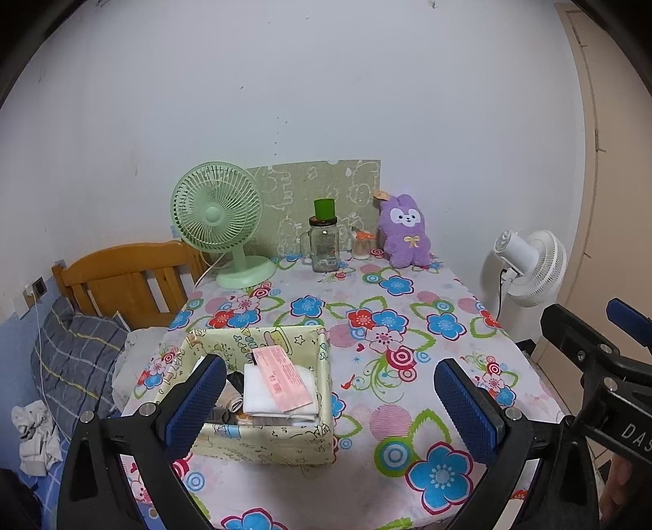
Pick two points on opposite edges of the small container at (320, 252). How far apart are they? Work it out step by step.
Physical size: about 19.0 cm
Edges: (317, 199), (320, 272)
Size in the image = sqrt((320 - 317)^2 + (272 - 199)^2) = 73 px
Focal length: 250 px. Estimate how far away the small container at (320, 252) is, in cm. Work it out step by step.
Distance from the camera = focal length * physical size / size in the image = 250 * 19.0 / 73 = 65.1 cm
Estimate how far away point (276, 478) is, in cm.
22.7
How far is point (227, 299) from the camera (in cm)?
58.5
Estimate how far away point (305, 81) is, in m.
0.532
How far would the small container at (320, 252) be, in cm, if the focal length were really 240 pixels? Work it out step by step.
Distance from the camera = focal length * physical size / size in the image = 240 * 19.0 / 73 = 62.5 cm
